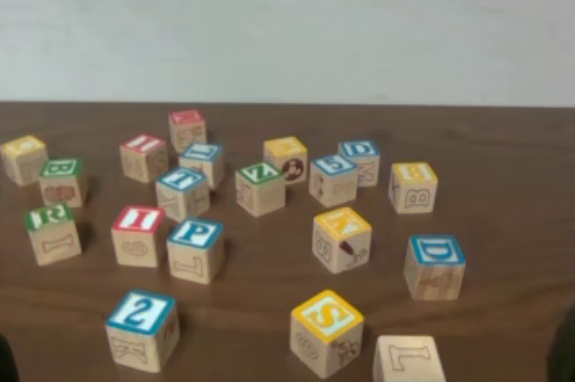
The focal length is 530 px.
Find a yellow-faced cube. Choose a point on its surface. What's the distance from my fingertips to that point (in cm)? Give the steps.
Where the fingertips would meet: pixel (276, 380), depth ≈ 9.5 cm
Yellow-faced cube: pixel (324, 319), depth ≈ 28.2 cm
Ahead = object depth - fingertip depth = 28.2 - 9.5 = 18.7 cm
Right of the fingertips ≈ 2.5 cm
Down from the fingertips ≈ 3.6 cm
Straight-line distance = √(ahead² + right² + down²) = √(18.7² + 2.5² + 3.6²) = 19.2 cm
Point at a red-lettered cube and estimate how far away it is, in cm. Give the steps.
Position in the image: (139, 229)
Opposite edges: (136, 264), (140, 207)
Apparent span = √((140 - 136)² + (264 - 207)²) = 57 px
Real span ≈ 3.9 cm
Distance = focal length × real span / apparent span = 530 × 3.9 / 57 = 36.3 cm
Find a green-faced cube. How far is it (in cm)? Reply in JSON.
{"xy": [407, 366], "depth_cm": 25.9}
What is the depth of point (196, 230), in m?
0.351
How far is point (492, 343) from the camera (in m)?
0.307
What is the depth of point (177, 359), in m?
0.299
